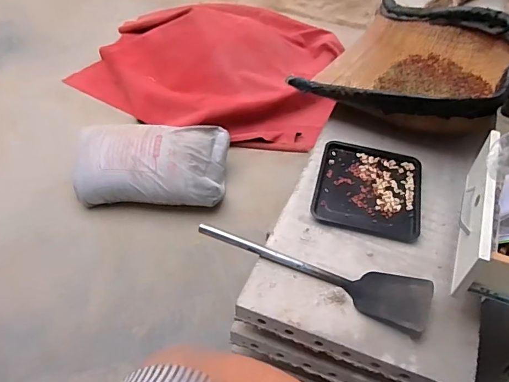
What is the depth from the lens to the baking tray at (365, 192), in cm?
109.4
